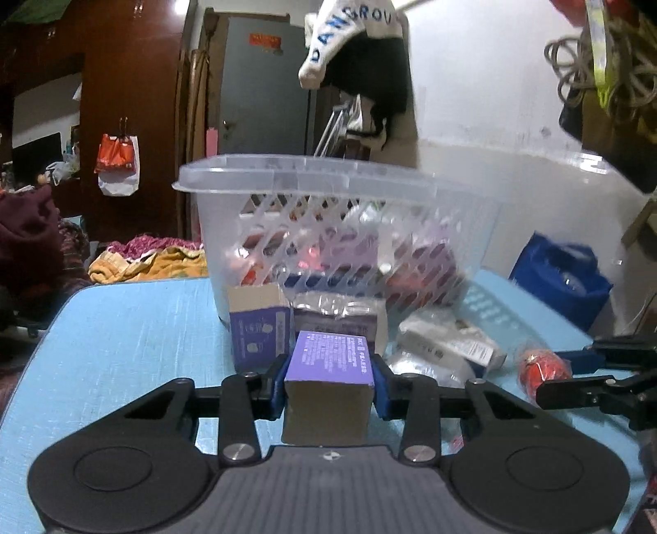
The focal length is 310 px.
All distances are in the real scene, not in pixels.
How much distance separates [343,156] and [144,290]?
5.250 ft

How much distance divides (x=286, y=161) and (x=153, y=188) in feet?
6.61

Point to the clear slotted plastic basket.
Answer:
(329, 229)

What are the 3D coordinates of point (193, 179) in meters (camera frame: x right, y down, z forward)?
(-0.090, -0.075, 0.179)

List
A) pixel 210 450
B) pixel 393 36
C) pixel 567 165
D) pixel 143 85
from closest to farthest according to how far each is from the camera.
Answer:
1. pixel 210 450
2. pixel 567 165
3. pixel 393 36
4. pixel 143 85

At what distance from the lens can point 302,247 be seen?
0.705 ft

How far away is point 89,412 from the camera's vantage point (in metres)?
0.14

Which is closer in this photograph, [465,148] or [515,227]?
[515,227]

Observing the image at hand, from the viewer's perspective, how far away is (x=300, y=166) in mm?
353

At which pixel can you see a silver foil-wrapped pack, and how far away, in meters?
(341, 312), 0.201 meters

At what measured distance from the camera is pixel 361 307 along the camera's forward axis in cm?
20.2

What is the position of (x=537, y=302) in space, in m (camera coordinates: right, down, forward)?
(0.297, 0.014, 0.365)

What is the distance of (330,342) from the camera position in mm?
142

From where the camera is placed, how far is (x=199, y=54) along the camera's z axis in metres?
1.79

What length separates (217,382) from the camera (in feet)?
0.62

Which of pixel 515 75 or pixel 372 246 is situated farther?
pixel 515 75

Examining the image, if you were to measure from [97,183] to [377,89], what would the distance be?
1969 mm

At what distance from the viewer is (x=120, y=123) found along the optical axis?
1.53 metres

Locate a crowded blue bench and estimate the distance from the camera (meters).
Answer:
(123, 328), 0.220 meters

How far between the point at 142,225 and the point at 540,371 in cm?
238.5

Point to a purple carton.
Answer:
(331,361)
